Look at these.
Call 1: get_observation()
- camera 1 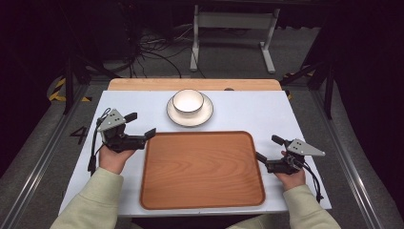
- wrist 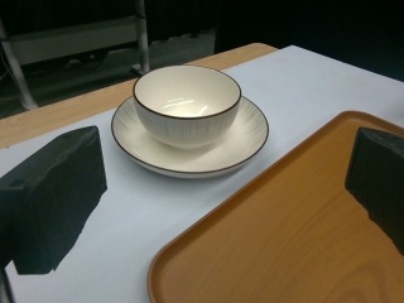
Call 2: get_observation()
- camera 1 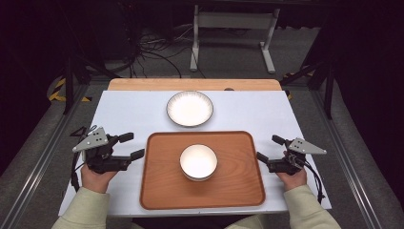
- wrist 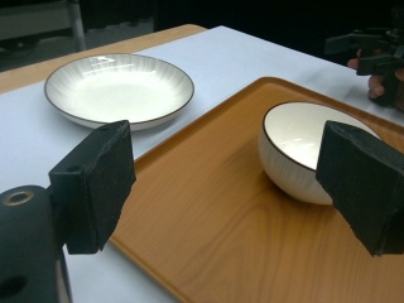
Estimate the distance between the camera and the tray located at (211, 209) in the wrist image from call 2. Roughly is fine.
Approximately 10 inches.

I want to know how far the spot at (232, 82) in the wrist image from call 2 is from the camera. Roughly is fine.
The spot at (232, 82) in the wrist image from call 2 sits about 18 inches away.

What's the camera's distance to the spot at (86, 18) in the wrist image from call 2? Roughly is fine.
83 inches from the camera.

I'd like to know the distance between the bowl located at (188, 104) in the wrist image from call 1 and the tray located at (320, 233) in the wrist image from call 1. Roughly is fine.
Around 9 inches, point to point.

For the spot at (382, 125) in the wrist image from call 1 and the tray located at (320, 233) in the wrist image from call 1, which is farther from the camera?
The spot at (382, 125) in the wrist image from call 1 is more distant.

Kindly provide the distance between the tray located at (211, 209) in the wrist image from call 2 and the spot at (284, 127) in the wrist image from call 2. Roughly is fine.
My estimate is 5 inches.

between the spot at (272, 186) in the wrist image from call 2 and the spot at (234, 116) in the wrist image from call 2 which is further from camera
It's the spot at (234, 116) in the wrist image from call 2.

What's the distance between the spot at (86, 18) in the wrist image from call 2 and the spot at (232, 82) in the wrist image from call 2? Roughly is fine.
Straight line: 83 inches.

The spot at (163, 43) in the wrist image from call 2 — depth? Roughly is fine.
Close to 22 inches.

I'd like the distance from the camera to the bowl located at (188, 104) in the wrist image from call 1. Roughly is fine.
The depth is 14 inches.

